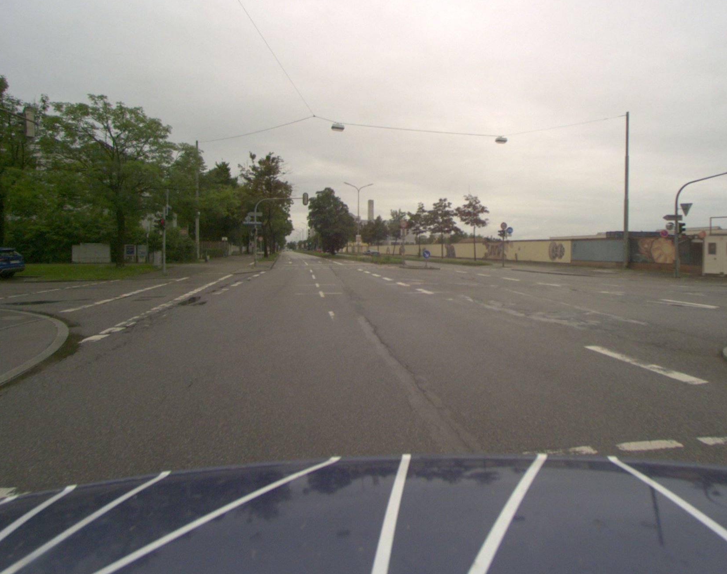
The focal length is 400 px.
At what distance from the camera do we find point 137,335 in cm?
853

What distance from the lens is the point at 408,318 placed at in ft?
30.7

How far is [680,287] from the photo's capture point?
53.7ft

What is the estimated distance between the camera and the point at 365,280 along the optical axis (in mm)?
19660

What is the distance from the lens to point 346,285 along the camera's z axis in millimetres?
17284

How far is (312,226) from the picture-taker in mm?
64984

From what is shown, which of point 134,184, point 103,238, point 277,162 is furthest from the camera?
point 277,162

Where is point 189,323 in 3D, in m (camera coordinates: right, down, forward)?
(-3.77, 0.77, 9.51)

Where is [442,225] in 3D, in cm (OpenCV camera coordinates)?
(942, -718, 4580)

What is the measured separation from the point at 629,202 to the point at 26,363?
32.0m

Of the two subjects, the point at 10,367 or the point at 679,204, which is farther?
the point at 679,204

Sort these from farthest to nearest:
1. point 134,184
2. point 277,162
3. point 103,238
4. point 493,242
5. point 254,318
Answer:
point 277,162, point 493,242, point 103,238, point 134,184, point 254,318

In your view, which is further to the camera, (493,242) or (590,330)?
(493,242)

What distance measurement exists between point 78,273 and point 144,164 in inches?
293

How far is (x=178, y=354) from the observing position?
684 centimetres

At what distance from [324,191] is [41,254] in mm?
36817

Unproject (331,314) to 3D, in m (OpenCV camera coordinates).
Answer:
(-0.70, 0.66, 10.04)

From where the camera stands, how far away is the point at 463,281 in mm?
17704

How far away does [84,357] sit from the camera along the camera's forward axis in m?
6.89

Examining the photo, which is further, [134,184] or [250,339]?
[134,184]

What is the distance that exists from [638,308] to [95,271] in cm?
2784

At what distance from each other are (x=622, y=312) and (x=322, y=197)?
56640mm

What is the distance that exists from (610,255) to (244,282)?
26244mm
